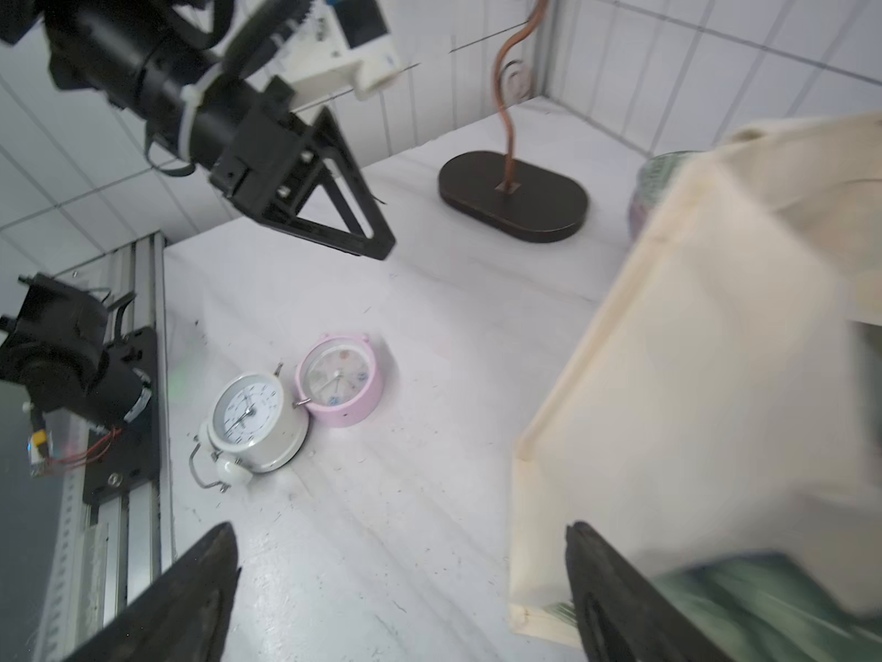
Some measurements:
> Is the pink alarm clock at pixel x=339, y=380 leftward or rightward of the gripper?
Options: right | left
left
> Determine if the end effector, advanced 200 mm along its pointing direction, would still be short of the pink alarm clock at pixel x=339, y=380.
Options: No | Yes
Yes
